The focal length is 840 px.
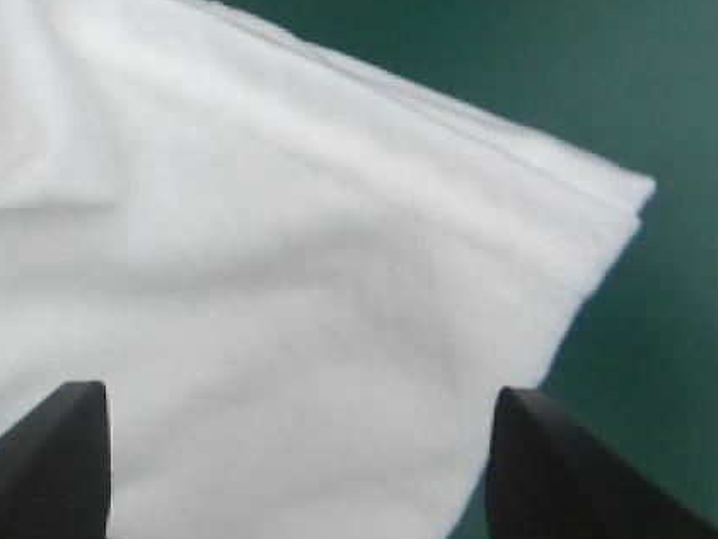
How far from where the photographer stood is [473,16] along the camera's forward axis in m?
0.21

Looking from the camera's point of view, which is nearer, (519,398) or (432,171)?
(519,398)

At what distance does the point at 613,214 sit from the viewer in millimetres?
202

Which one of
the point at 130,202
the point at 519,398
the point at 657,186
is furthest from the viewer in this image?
the point at 130,202

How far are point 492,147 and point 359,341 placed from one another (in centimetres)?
6.0

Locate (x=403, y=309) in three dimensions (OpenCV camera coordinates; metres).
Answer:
(0.011, 0.010, 0.219)

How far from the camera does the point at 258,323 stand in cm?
23.0

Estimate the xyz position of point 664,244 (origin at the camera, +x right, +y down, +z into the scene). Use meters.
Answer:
(0.069, -0.006, 0.199)

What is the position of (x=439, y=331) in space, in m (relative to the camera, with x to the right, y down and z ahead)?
(0.020, 0.015, 0.214)

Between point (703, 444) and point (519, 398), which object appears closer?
point (519, 398)

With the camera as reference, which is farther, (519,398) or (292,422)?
(292,422)

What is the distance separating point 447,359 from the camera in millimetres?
213

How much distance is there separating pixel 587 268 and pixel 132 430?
0.431 feet

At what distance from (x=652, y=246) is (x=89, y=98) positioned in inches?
6.03

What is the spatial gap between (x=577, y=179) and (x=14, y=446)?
0.15 metres

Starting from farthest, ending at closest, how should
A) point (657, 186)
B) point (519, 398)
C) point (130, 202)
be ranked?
point (130, 202) > point (657, 186) > point (519, 398)

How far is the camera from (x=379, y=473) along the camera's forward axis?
0.22 m

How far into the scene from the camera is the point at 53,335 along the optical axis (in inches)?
9.49

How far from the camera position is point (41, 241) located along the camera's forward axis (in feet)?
0.79

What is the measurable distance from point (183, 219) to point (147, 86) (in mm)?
39

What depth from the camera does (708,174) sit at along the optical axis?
0.19m

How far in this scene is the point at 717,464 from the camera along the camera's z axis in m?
0.20

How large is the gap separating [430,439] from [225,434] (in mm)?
57
